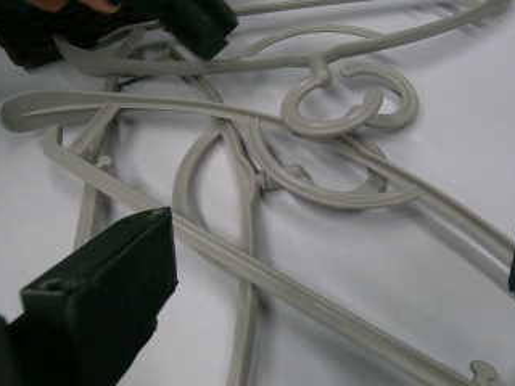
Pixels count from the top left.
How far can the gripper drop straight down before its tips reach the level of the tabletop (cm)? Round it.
8 centimeters
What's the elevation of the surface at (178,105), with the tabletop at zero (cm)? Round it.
2 centimeters
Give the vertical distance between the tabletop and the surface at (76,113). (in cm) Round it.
2 centimeters
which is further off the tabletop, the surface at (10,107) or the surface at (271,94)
The surface at (10,107)
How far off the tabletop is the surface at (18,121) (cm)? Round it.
2 centimeters
